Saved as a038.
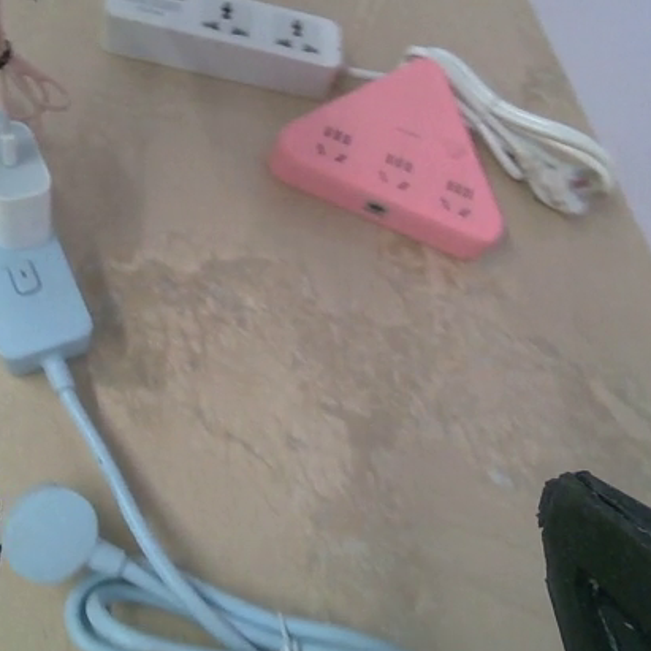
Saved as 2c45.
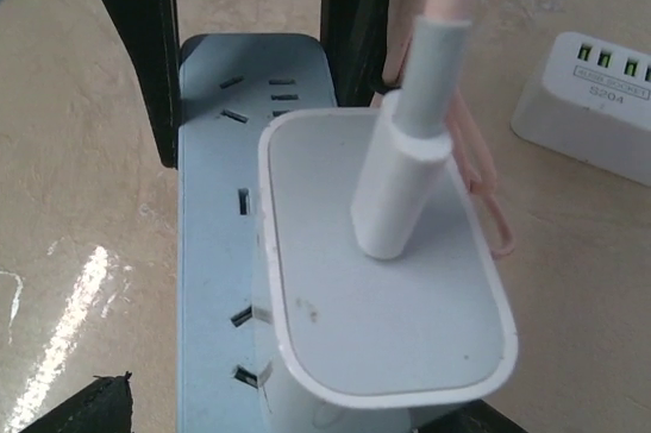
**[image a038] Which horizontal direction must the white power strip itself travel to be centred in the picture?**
right

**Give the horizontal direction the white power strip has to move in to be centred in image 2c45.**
left

